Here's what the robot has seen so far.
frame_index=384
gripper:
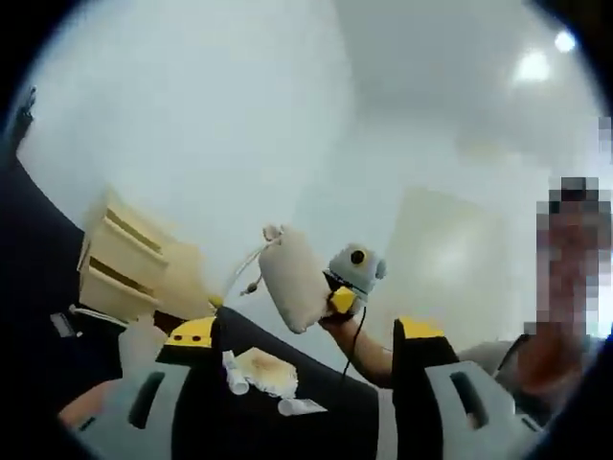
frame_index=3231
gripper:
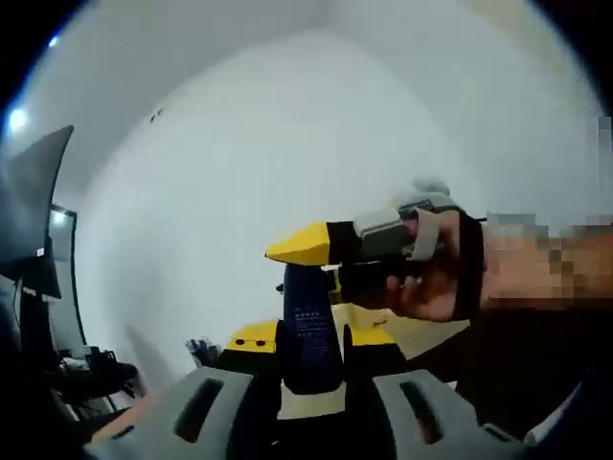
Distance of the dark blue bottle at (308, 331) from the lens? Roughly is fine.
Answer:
Approx. 10 centimetres
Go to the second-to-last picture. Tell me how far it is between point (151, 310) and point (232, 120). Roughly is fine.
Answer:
Approx. 61 centimetres
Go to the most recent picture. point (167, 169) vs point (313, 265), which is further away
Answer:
Point (167, 169)
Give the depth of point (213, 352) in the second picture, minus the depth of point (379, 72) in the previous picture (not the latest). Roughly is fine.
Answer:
-48 centimetres
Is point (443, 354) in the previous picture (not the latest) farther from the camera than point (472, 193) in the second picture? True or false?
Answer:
False
